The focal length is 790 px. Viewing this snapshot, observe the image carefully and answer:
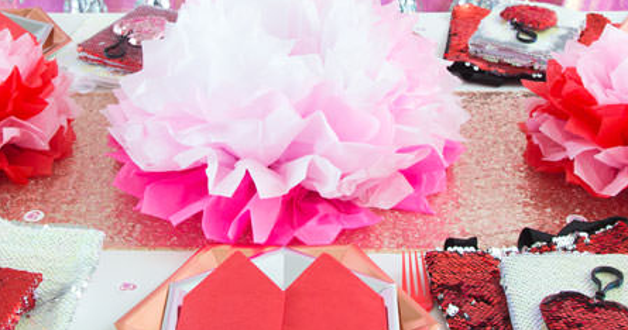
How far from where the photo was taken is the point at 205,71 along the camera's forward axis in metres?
0.70

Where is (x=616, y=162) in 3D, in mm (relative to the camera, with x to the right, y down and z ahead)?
(278, -2, 739)

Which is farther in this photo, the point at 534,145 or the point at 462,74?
the point at 462,74

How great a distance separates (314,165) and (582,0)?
1.21 m

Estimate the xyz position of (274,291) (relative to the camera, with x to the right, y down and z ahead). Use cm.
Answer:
(-3, 10, 60)

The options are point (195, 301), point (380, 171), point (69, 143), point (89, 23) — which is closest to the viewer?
point (195, 301)

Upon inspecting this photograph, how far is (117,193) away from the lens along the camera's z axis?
79cm

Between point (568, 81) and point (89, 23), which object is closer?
point (568, 81)

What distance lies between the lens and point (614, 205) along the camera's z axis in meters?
0.76

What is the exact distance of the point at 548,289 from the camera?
61cm

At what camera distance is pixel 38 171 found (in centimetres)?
81

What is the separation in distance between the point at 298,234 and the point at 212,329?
15 centimetres

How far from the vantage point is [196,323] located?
0.57 meters

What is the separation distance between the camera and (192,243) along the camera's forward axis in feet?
2.36

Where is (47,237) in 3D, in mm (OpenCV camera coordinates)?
(-239, 65, 698)

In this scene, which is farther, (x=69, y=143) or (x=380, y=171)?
(x=69, y=143)

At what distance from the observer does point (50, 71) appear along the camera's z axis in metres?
0.84

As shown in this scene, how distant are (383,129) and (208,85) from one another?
16cm

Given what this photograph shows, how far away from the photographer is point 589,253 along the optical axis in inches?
25.8

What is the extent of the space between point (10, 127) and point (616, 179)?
59 cm

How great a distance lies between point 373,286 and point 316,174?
0.13m

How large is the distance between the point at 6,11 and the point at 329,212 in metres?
0.67

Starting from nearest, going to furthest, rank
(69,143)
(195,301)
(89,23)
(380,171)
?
1. (195,301)
2. (380,171)
3. (69,143)
4. (89,23)
